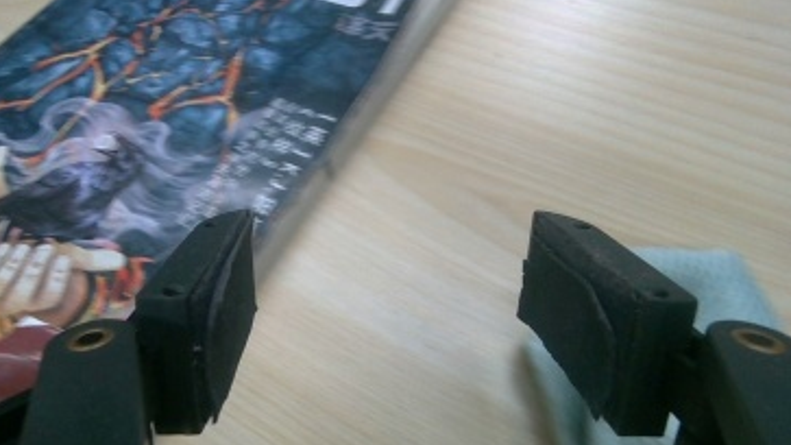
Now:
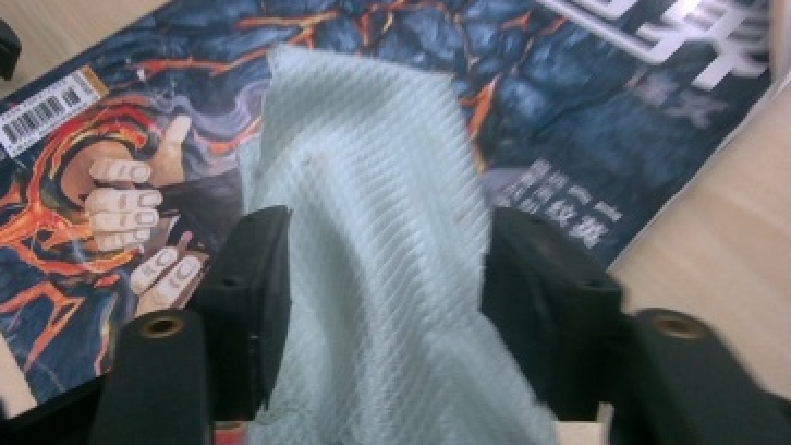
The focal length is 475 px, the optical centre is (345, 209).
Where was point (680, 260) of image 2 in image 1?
[391, 138]
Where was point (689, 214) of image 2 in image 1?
[395, 105]
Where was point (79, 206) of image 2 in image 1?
out of view
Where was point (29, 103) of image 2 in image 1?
out of view
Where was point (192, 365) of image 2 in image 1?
on the gripper
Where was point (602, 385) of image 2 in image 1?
on the gripper
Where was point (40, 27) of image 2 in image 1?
out of view
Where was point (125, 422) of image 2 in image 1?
on the gripper
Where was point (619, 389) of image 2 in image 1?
on the gripper
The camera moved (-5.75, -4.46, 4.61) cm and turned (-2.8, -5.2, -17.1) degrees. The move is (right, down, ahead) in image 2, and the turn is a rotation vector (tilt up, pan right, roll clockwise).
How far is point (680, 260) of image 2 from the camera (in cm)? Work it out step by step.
In image 1: (391, 138)
Lens distortion: small
Without the rotation = (391, 138) rotated by (2.8, 5.2, 17.1) degrees = (458, 137)
Parallax in x = 458 - 680 = -222 px
Pixels from centre = 458 - 345 = 113 px
Depth = (focal length * move right - pixels from centre * move ahead) / parallax = (475 * (-5.75) - 113 * 4.61) / (-222) = (-2731.25 - 520.93) / (-222) = -3252.18 / (-222) = 14.6 cm
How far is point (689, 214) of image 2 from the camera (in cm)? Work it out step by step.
In image 1: (395, 105)
Lens distortion: small
Without the rotation = (395, 105) rotated by (2.8, 5.2, 17.1) degrees = (472, 105)
Parallax in x = 472 - 689 = -217 px
Pixels from centre = 472 - 345 = 127 px
Depth = (focal length * move right - pixels from centre * move ahead) / parallax = (475 * (-5.75) - 127 * 4.61) / (-217) = (-2731.25 - 585.47) / (-217) = -3316.72 / (-217) = 15.3 cm
